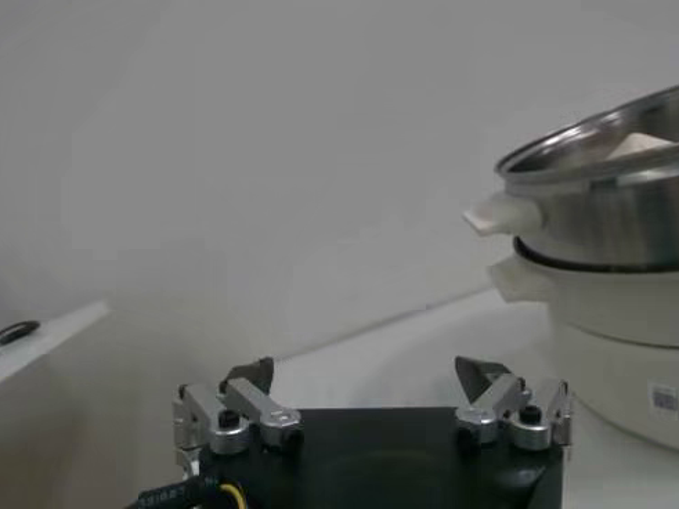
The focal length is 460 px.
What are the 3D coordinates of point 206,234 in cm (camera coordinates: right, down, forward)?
(-20.7, -3.1, 70.8)

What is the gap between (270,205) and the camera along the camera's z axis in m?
0.699

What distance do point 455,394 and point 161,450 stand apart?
58.9cm

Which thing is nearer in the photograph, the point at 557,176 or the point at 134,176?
the point at 557,176

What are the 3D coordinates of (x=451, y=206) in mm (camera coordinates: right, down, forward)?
(174, -74, 709)

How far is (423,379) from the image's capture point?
0.555 metres

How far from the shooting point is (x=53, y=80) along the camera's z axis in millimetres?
641

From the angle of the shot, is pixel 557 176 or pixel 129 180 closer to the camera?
pixel 557 176

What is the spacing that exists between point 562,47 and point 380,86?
263 millimetres

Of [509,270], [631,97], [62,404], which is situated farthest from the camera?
[62,404]

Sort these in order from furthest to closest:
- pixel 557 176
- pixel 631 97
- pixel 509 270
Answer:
pixel 631 97 → pixel 509 270 → pixel 557 176

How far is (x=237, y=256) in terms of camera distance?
720 mm

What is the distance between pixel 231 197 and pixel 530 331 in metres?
0.461

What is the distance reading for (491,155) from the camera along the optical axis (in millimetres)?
688

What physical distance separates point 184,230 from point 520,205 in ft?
1.722

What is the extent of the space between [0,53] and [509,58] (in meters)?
0.717

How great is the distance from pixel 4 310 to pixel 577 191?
835 millimetres

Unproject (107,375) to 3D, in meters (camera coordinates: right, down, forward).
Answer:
(-0.397, 0.207, 0.772)

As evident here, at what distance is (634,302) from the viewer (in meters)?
0.291

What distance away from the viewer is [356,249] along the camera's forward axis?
72.3cm

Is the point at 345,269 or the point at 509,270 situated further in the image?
the point at 345,269

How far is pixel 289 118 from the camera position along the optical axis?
2.183ft

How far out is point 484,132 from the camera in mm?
678
